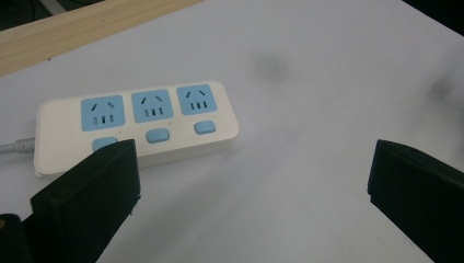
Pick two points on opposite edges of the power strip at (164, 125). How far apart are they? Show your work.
True span ≈ 16.5 cm
Edge pixels: (36, 141), (235, 117)
Span in the image = √((235 - 36)² + (141 - 117)²) = 200 px
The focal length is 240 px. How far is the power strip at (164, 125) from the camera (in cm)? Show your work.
Distance from the camera = focal length · true span / span in the image = 240 · 16.5 / 200 = 19.8 cm
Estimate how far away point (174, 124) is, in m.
0.213
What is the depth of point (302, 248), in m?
0.211
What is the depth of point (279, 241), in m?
0.211
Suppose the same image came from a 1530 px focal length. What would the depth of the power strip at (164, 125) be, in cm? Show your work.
Distance from the camera = focal length · true span / span in the image = 1530 · 16.5 / 200 = 126.2 cm
